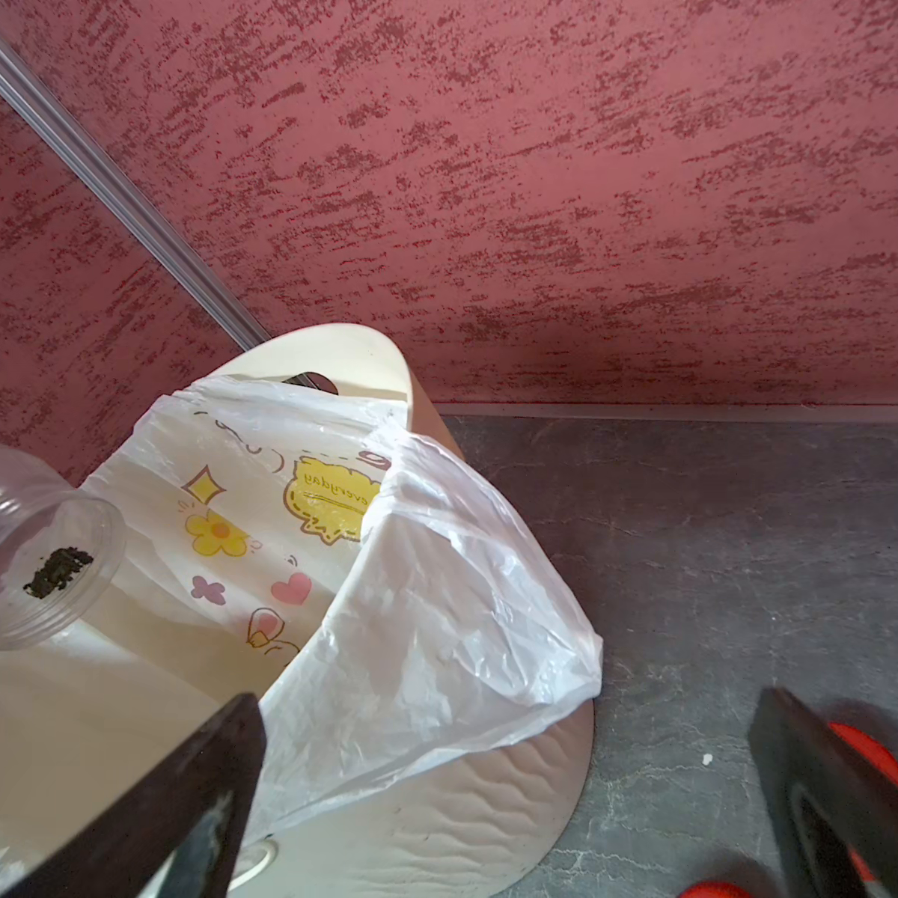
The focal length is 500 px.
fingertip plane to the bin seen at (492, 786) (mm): 91
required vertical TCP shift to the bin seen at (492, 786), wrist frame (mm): down: 170
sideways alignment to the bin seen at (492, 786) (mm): left: 7
